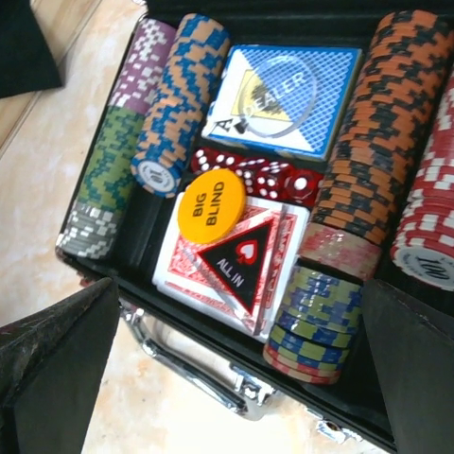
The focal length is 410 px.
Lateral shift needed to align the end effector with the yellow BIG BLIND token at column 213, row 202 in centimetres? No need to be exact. 2 left
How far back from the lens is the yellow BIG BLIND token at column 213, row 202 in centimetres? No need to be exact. 24
